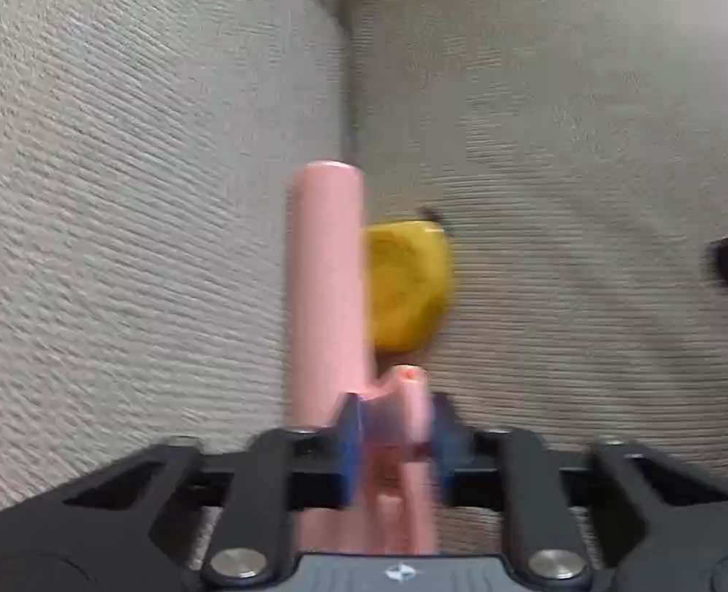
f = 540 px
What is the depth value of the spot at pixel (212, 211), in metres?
Its depth is about 0.159 m.
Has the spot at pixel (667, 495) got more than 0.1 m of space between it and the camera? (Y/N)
N
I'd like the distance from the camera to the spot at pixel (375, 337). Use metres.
Approximately 0.206 m.
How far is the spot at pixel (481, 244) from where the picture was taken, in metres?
Somewhere near 0.219 m.
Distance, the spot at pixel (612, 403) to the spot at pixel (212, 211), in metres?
Around 0.156 m, point to point.
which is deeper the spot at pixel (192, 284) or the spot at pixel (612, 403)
The spot at pixel (612, 403) sits farther back.
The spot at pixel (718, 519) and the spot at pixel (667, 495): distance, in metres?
About 0.015 m, straight-line.
